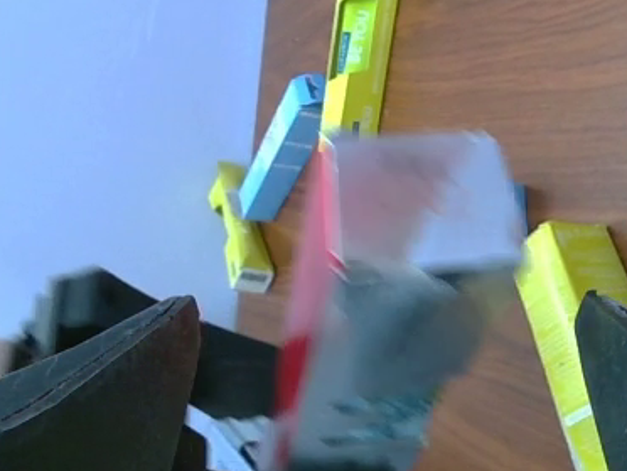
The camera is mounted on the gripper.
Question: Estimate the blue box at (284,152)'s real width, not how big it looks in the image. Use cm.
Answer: 4.7 centimeters

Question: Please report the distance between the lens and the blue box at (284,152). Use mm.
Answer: 613 millimeters

